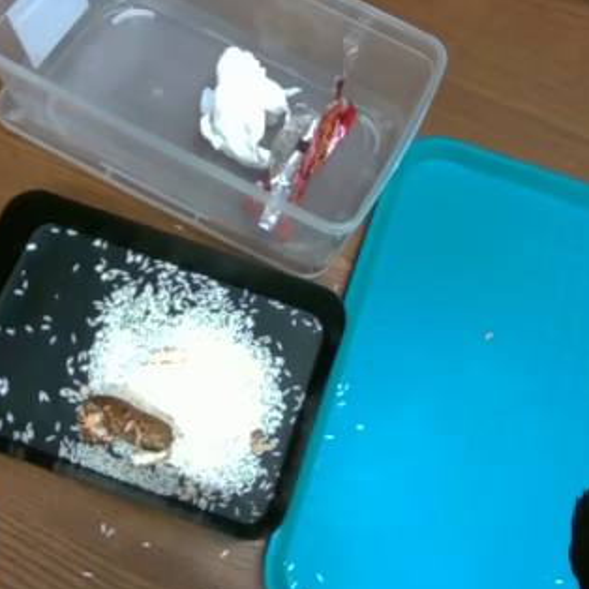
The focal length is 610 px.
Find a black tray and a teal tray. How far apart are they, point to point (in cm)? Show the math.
Black tray: pixel (51, 224), depth ≈ 48.2 cm
Teal tray: pixel (528, 379), depth ≈ 48.0 cm
Gap across the image ≈ 39.6 cm
Depth gap = 48.2 - 48.0 = 0.2 cm
Total distance = √(gap across the image² + depth gap²) = √(39.6² + 0.2²) = 39.6 cm
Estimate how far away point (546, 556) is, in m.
0.438
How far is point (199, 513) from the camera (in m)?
0.425
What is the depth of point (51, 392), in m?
0.441
